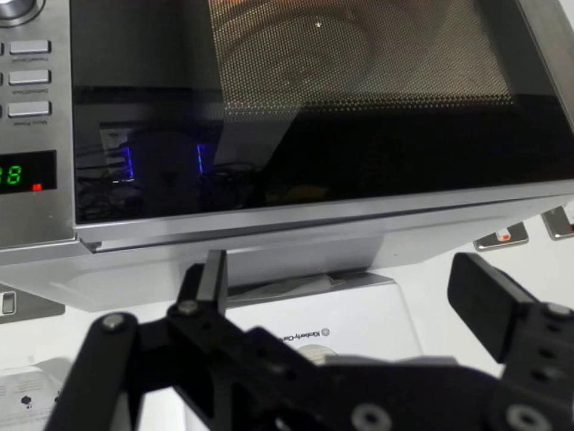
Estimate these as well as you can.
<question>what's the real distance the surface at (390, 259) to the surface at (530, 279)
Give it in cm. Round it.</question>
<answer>I'd say 26 cm.</answer>
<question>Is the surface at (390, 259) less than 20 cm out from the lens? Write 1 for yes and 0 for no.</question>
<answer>0</answer>
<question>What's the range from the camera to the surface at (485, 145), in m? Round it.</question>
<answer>Estimated at 0.28 m.</answer>
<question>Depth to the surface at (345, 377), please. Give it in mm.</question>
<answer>85 mm or so.</answer>
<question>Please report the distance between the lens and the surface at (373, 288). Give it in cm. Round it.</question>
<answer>Approximately 43 cm.</answer>
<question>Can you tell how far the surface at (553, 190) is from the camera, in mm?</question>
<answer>Roughly 291 mm.</answer>
